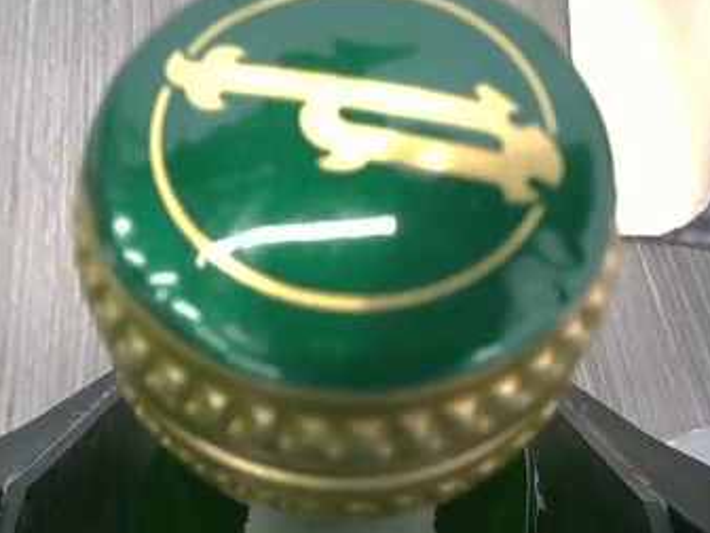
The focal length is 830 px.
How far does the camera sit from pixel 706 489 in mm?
90

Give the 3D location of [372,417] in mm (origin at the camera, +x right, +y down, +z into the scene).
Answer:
(1, 12, 67)

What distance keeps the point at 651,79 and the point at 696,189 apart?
0.055m

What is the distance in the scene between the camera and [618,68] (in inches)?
13.28

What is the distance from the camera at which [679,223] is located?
300mm

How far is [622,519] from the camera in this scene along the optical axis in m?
0.099

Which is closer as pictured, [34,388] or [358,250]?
[358,250]

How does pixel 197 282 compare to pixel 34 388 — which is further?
pixel 34 388

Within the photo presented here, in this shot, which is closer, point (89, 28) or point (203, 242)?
point (203, 242)

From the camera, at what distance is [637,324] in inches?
11.62

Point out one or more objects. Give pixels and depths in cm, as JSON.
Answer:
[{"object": "upright green bottle", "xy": [343, 212], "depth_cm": 6.9}]

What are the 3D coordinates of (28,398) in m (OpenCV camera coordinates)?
(-0.095, 0.038, 0.239)

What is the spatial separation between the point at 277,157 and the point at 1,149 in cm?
23.5

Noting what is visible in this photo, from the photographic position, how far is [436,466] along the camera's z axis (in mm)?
72

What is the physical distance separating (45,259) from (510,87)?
0.216 meters

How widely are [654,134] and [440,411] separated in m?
0.275

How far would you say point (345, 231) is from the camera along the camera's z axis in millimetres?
69

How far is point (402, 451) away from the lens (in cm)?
7.0
